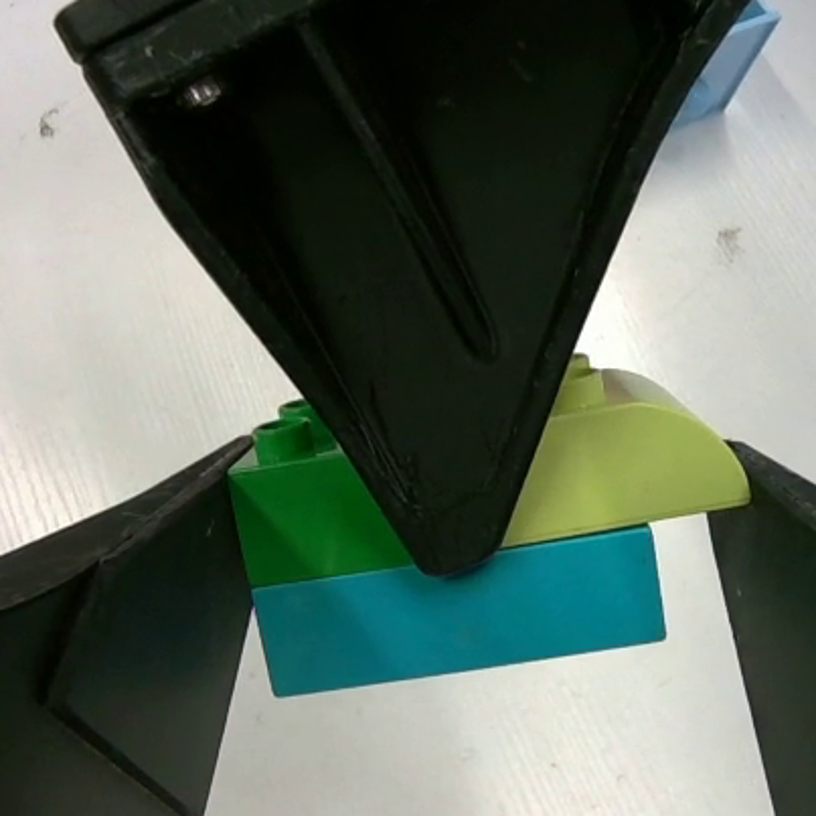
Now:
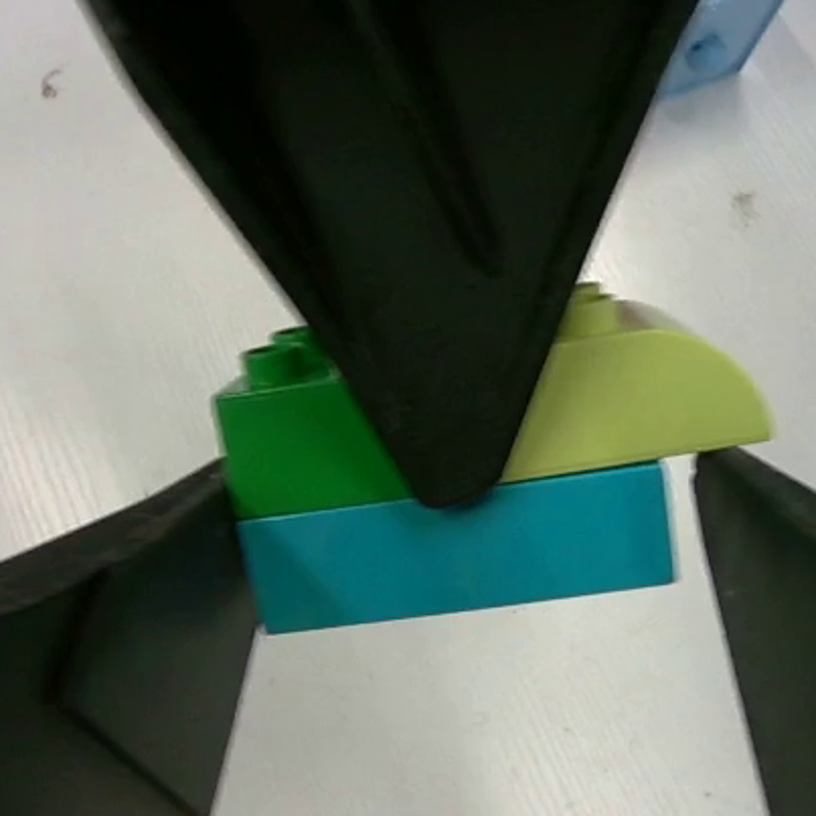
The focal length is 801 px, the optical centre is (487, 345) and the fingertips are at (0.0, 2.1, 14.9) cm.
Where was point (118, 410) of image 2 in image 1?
[110, 443]
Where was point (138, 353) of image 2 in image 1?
[131, 387]
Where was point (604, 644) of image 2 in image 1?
[593, 680]
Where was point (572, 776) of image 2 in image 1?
[558, 812]
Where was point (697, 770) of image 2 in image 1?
[684, 805]
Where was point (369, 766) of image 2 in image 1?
[357, 803]
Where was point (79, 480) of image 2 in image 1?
[71, 513]
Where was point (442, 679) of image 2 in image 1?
[431, 715]
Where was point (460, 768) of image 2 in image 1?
[448, 805]
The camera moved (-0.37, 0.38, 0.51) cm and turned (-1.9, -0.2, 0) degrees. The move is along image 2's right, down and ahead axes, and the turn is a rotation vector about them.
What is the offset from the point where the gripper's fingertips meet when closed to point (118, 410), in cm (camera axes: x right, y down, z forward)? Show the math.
Match in image 1: (110, 443)
Lens distortion: small
Without the rotation = (110, 443) rotated by (1.9, 0.2, 0) degrees = (115, 416)
Parallax in y = 416 - 410 = 6 px, too small to triangulate
Depth ≈ 35.1 cm
Right of the camera = (x - centre x) * depth / focal length = (118 - 487) * 35.1 / 801 = -16.2 cm
Down from the camera = (y - centre y) * depth / focal length = (410 - 345) * 35.1 / 801 = 2.8 cm
Offset = (right, down, depth) - fingertips = (-16.2, 2.8, 35.1) - (0.0, 2.1, 14.9) = (-16.2, 0.7, 20.2) cm
Between the fingers? no
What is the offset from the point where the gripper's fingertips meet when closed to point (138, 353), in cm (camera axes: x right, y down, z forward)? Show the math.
Match in image 1: (131, 387)
Lens distortion: small
Without the rotation = (131, 387) rotated by (1.9, 0.2, 0) degrees = (135, 360)
Parallax in y = 360 - 353 = 7 px, too small to triangulate
Depth ≈ 36.0 cm
Right of the camera = (x - centre x) * depth / focal length = (138 - 487) * 36.0 / 801 = -15.7 cm
Down from the camera = (y - centre y) * depth / focal length = (353 - 345) * 36.0 / 801 = 0.4 cm
Offset = (right, down, depth) - fingertips = (-15.7, 0.4, 36.0) - (0.0, 2.1, 14.9) = (-15.7, -1.7, 21.1) cm
Between the fingers? no
